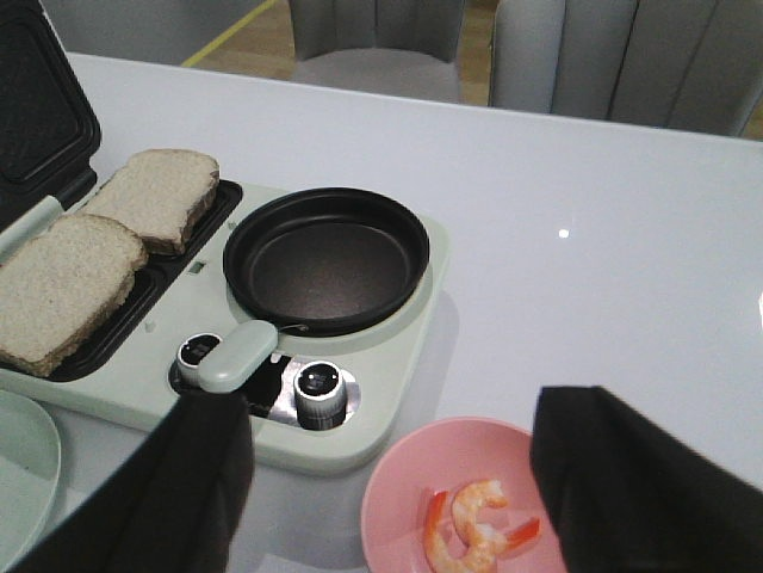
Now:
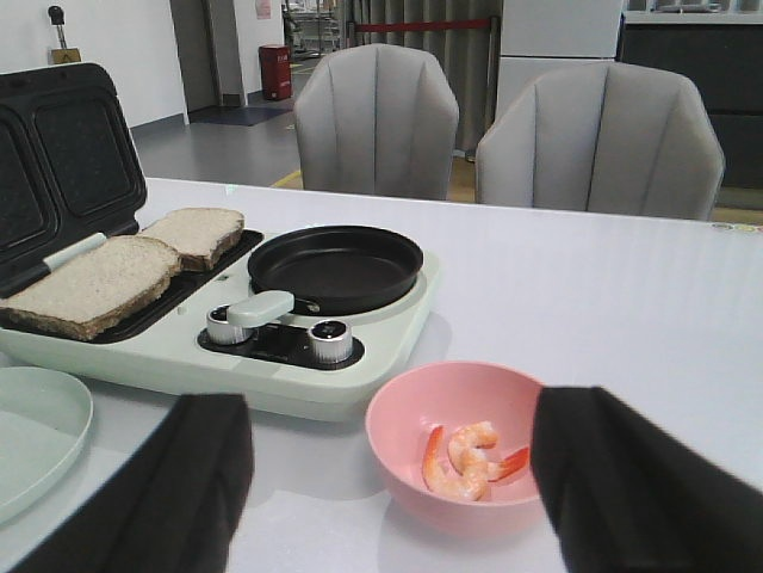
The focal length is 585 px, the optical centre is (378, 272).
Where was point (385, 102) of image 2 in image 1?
out of view
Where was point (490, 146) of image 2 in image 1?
[512, 5]
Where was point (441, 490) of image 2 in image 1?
[444, 570]
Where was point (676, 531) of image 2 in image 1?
on the gripper
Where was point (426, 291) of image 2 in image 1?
[433, 290]
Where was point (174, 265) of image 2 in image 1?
[137, 259]
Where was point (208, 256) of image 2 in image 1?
[177, 238]
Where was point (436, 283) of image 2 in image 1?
[445, 271]
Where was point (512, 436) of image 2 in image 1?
[521, 501]
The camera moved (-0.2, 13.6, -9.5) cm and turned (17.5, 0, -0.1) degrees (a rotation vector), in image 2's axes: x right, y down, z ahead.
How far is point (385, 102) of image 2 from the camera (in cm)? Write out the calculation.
In image 1: out of view, so can't triangulate
Depth by eye ≈ 179.6 cm
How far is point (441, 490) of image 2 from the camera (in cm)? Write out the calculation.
In image 1: (444, 570)
Lens distortion: small
Corrected for the turn = (444, 570) rotated by (-17.5, 0, 0.1) degrees = (460, 847)
Shift in y = 847 - 490 = 357 px
Pixels from centre = 847 - 272 = 575 px
Depth = (focal length × move down - pixels from centre × move ahead) / shift = (585 × 13.6 - 575 × (-9.5)) / 357 = (7956 - (-5462.5)) / 357 = 13418.5 / 357 = 37.6 cm
